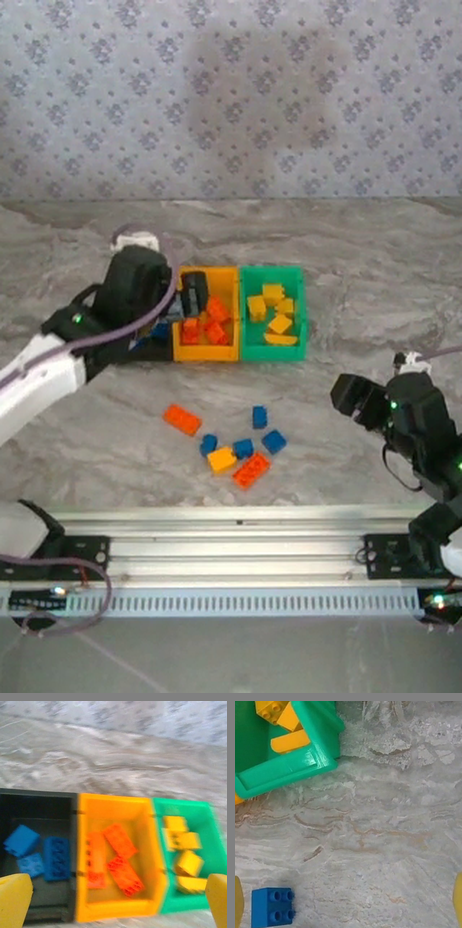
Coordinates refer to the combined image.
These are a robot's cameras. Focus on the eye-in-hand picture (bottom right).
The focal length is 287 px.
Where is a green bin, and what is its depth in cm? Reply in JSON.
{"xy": [286, 768], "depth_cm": 27.0}
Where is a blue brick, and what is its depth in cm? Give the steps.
Pixel: (272, 906)
Endpoints: (251, 908), (293, 908)
Size in pixels = 293 - 251 = 42 px
Real size: about 3.8 cm
Depth = focal length * real size / size in pixels = 287 * 3.8 / 42 = 26.0 cm
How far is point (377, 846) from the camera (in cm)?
23.9
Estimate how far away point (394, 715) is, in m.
0.272
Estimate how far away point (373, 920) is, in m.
0.221
